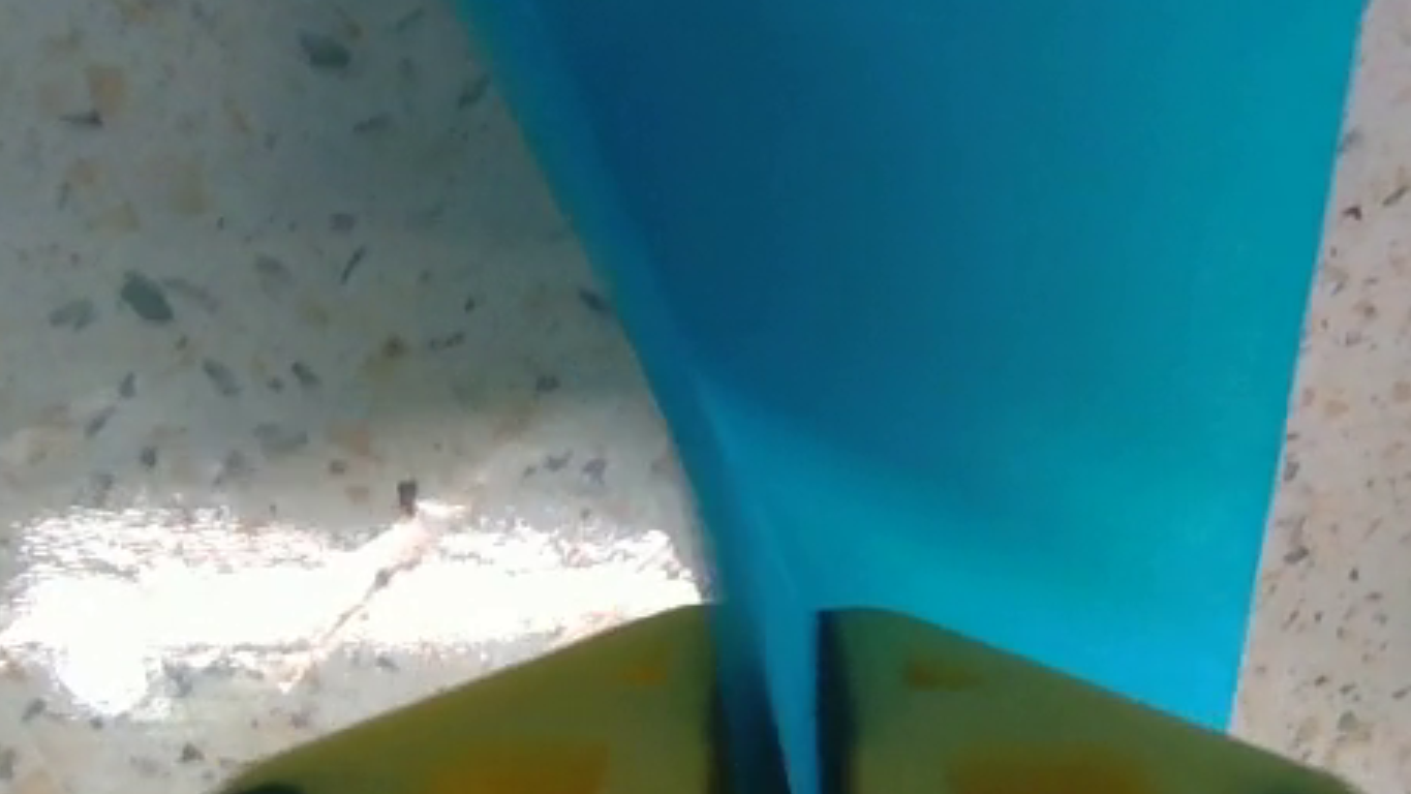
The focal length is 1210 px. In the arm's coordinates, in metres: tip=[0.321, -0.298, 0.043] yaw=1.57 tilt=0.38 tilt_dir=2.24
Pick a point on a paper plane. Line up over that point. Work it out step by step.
Paper plane: at (1015, 162)
Going straight down, the gripper lands at: (691, 488)
Error right in the picture ≈ 0.034 m
Error up in the picture ≈ 0.032 m
Picture right, in the arm's axes = (cos(yaw), sin(yaw)) = (cos(1.57), sin(1.57)) = (0.001, 1.000)
Picture up, in the arm's axes = (-sin(yaw), cos(yaw)) = (-1.000, 0.001)
Move = error right × picture right + error up × picture up = 0.034 × (0.001, 1.000) + 0.032 × (-1.000, 0.001) = (-0.032, 0.034) m
New position = tip + move = (0.321, -0.298) + (-0.032, 0.034) = (0.289, -0.264) m
Distance to move = √((-0.032)² + 0.034²) = 0.047 m
Lined up already (within 0.02 m)? 0.047 ≥ 0.02, so no
